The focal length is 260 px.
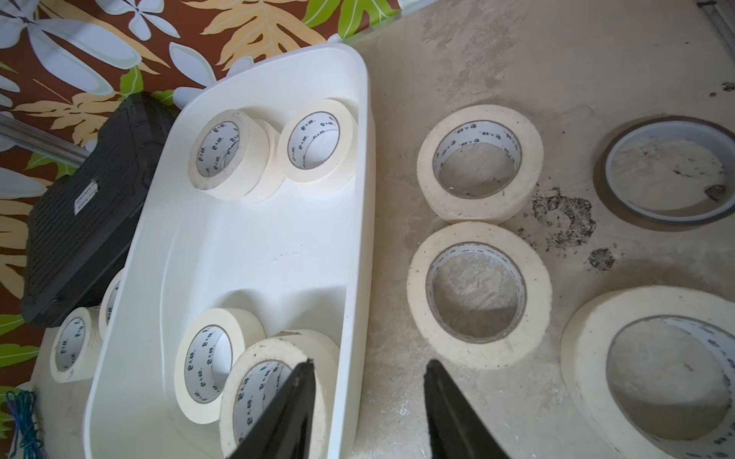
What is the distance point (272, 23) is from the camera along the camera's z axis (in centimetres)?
43.3

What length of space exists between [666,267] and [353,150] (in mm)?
306

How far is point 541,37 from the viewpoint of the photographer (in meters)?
0.299

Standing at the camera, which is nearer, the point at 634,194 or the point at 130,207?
the point at 634,194

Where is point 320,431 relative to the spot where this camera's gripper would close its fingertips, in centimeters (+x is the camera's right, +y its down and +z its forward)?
(-3.6, 9.7, 10.6)

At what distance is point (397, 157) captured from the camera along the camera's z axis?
1.080 ft

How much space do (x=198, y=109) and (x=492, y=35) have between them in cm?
42.2

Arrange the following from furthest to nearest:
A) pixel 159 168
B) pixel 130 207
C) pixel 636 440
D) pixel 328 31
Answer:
pixel 328 31
pixel 130 207
pixel 159 168
pixel 636 440

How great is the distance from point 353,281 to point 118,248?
1.536 feet

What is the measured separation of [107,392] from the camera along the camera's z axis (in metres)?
0.300

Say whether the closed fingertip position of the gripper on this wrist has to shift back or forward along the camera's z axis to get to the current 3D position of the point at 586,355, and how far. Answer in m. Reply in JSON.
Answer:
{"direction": "forward", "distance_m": 0.089}

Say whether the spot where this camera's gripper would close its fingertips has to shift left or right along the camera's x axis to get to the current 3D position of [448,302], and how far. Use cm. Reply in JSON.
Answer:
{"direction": "right", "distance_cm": 8.4}

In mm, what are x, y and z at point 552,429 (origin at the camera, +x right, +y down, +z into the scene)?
(151, 151, 207)

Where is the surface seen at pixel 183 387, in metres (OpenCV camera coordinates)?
(-0.222, 0.180, 0.313)

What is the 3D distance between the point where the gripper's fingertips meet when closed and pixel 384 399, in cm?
19.9

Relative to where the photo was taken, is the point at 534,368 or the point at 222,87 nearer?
the point at 534,368

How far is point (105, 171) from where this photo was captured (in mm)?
466

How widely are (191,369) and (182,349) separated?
0.027 m

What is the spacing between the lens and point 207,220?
41.9 centimetres

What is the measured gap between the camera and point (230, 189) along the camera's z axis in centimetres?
34.3

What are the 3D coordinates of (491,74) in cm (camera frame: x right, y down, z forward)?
(15.2, -17.4, 31.1)

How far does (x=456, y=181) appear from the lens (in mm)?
292

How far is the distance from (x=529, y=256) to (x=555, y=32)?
0.849 ft

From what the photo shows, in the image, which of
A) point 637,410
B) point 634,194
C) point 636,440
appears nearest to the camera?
point 636,440

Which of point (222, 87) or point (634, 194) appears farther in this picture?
point (222, 87)

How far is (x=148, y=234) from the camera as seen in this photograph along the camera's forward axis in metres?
0.352

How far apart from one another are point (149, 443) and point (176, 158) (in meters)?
0.345
